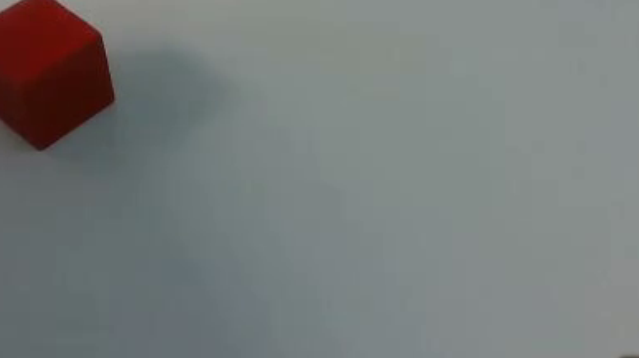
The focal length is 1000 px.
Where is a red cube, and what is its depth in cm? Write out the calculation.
Pixel: (35, 56)
Edges: (4, 11), (79, 124)
Span in the image = sqrt((79 - 4)^2 + (124 - 11)^2) = 136 px
Actual span ≈ 6.6 cm
Distance = focal length * actual span / span in the image = 1000 * 6.6 / 136 = 48.5 cm
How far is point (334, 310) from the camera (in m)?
0.45
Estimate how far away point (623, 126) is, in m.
0.52
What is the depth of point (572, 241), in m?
0.47
